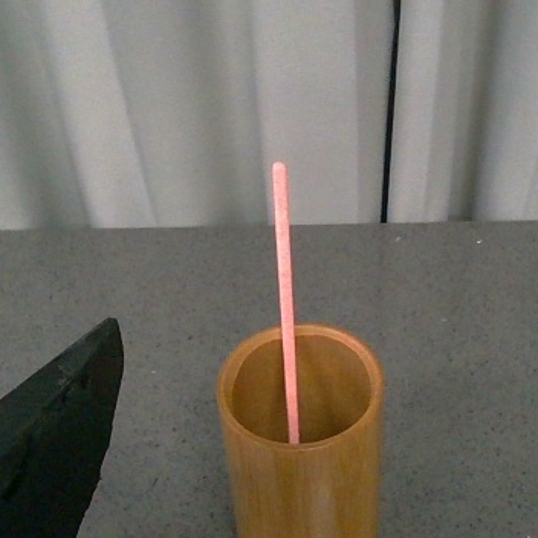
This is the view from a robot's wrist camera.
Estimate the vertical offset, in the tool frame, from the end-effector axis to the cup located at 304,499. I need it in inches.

down: 7.3 inches

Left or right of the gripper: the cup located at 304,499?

left

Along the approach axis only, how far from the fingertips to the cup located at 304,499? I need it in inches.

3.7 inches

